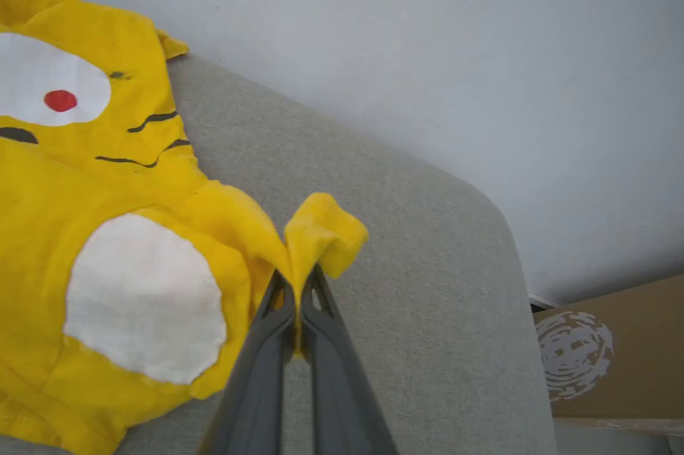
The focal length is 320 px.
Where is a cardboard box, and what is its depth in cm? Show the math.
Location: (644, 331)
Endpoints: (621, 291), (621, 428)
Apparent size = 428 - 291 = 137 px
Physical size ~ 26.6 cm
Depth = focal length * physical size / apparent size = 320 * 26.6 / 137 = 62.1 cm
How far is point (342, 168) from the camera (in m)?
0.315
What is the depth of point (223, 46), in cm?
41.8
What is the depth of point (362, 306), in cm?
24.2
